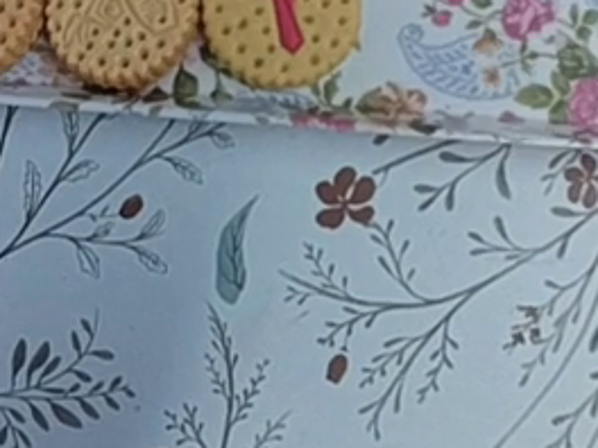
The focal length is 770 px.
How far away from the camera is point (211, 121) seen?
0.231 metres

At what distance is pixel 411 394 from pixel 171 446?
0.241ft

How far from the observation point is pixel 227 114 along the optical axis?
21.8cm

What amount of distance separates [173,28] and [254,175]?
50 mm

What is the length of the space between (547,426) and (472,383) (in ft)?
0.095

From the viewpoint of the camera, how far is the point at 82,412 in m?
0.225

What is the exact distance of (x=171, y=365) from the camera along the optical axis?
8.92 inches

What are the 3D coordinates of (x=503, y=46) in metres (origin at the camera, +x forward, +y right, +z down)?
(0.233, 0.065, -0.055)

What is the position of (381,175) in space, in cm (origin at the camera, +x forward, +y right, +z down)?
(23.2, 2.5, -1.5)

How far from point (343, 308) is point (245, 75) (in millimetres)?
75

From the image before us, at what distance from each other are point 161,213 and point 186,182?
12 mm

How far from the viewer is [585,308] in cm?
23.2

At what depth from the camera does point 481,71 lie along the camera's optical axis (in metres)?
0.233

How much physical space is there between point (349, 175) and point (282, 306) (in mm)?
44

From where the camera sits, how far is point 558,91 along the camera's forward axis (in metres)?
0.234

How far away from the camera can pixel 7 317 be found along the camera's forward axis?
0.226 m

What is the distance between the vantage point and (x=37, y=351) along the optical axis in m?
0.225

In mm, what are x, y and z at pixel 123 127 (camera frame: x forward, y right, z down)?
(230, -54, -29)
